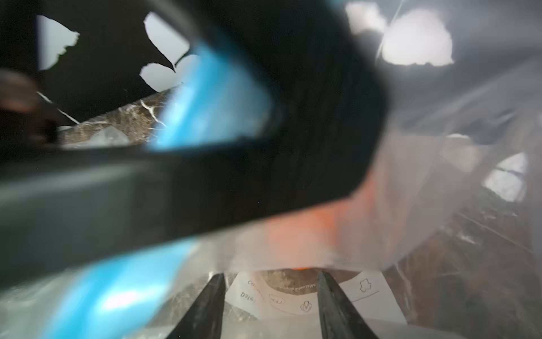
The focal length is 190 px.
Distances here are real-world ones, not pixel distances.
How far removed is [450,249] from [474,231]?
0.047m

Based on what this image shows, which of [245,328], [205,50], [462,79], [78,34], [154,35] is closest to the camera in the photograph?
[205,50]

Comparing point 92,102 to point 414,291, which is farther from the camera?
point 92,102

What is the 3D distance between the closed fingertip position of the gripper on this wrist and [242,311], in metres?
0.141

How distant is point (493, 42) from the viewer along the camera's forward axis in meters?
0.234

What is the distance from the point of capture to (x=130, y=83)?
40.9 centimetres

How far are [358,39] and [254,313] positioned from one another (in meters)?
0.449

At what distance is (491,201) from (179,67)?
0.618 m

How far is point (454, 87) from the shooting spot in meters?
0.282

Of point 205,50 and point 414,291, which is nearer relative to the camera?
point 205,50

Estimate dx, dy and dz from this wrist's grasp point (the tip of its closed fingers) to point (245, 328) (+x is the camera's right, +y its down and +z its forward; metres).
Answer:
(-0.025, 0.098, 0.101)

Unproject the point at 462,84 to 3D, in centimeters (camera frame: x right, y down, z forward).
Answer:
(28.1, -12.1, 27.4)

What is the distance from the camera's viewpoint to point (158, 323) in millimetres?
198

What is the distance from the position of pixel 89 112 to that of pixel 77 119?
26mm

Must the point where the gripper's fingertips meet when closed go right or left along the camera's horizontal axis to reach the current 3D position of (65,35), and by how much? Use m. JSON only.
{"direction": "left", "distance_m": 0.337}

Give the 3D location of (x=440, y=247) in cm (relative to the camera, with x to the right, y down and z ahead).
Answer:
(21.6, 8.5, 23.7)

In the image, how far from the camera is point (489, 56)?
0.242 meters

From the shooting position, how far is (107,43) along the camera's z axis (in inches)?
13.76

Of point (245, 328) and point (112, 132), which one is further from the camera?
point (112, 132)

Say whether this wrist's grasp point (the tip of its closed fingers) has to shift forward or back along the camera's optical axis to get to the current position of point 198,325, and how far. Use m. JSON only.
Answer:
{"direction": "back", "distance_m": 0.032}

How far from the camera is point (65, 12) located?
299 mm

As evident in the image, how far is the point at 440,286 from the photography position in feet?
0.707

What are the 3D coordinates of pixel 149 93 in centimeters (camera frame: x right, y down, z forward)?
(-27.7, -17.5, 44.1)

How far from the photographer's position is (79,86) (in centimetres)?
36.3

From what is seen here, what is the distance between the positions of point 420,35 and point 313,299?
378 mm

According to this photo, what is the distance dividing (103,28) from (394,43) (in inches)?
19.86

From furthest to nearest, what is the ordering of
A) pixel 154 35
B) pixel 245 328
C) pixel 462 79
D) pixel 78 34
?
1. pixel 154 35
2. pixel 78 34
3. pixel 462 79
4. pixel 245 328
